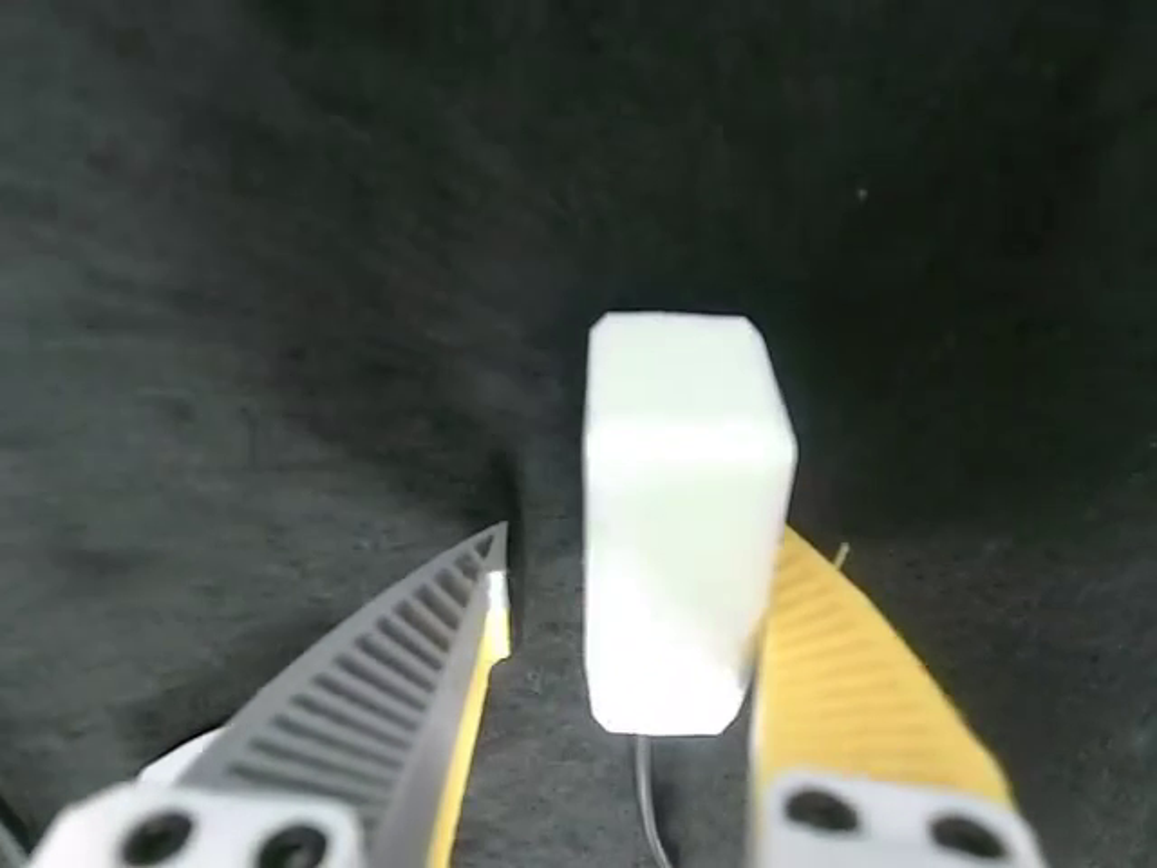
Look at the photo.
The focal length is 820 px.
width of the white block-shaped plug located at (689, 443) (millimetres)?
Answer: Close to 21 millimetres.
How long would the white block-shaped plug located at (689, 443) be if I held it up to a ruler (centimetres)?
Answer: It's about 5.4 centimetres long.
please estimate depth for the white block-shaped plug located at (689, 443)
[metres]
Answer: That's 0.082 metres.
